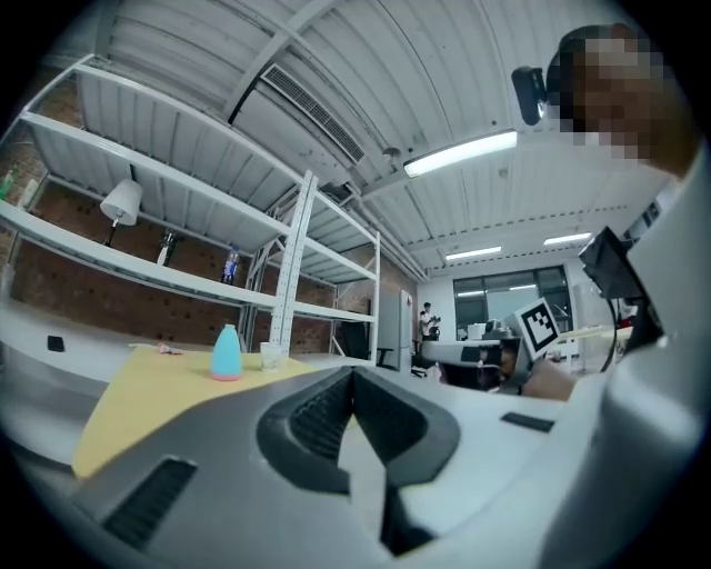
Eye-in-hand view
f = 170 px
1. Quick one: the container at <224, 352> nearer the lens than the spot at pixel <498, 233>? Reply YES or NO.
YES
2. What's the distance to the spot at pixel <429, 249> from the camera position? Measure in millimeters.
3496
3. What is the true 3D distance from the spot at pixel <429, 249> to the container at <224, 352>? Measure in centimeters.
384
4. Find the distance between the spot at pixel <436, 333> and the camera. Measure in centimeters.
280
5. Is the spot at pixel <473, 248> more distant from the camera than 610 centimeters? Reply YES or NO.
NO
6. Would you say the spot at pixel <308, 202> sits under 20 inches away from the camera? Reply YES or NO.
NO
